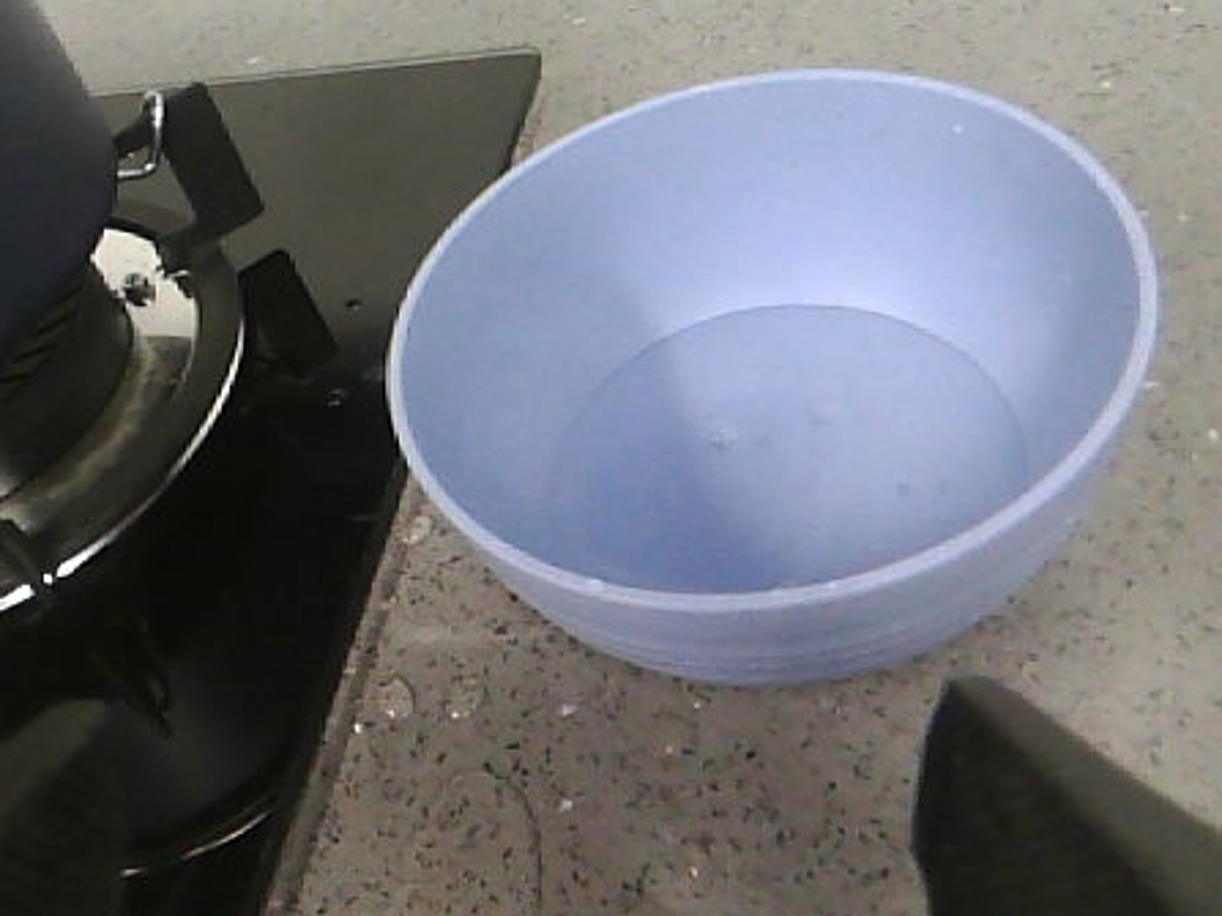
Q: Quick check: width of the bowl? Round it.
A: 14 cm
